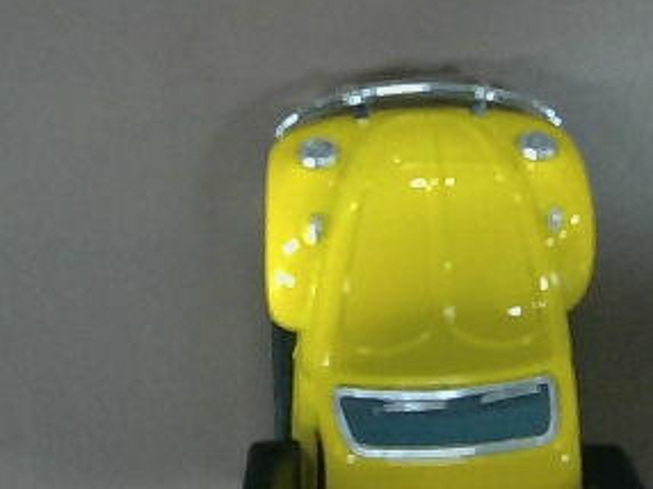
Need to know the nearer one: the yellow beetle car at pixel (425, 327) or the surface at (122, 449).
the yellow beetle car at pixel (425, 327)
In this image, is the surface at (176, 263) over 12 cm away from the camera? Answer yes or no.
yes
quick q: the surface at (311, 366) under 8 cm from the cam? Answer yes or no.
no
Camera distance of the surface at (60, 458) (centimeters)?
18.1 cm
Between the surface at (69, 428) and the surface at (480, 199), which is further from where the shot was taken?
the surface at (69, 428)
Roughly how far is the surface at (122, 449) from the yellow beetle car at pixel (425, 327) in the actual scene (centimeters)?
6.3 cm
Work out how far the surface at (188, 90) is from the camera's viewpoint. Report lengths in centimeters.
16.7 cm
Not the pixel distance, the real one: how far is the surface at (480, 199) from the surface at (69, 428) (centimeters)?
8.0 cm
